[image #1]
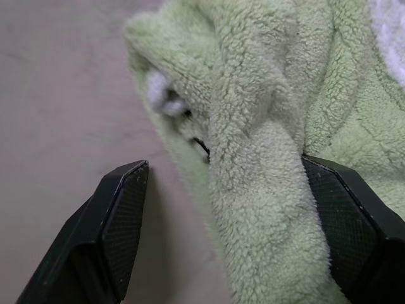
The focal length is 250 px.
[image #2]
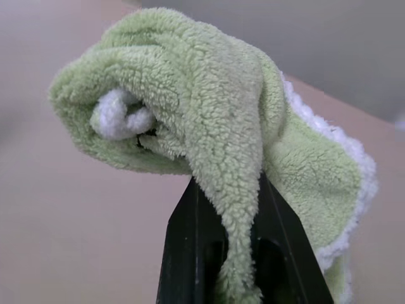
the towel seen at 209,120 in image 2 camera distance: 6 cm
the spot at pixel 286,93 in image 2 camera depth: 12 cm
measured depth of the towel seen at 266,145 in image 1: 8 cm
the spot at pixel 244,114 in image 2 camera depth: 7 cm
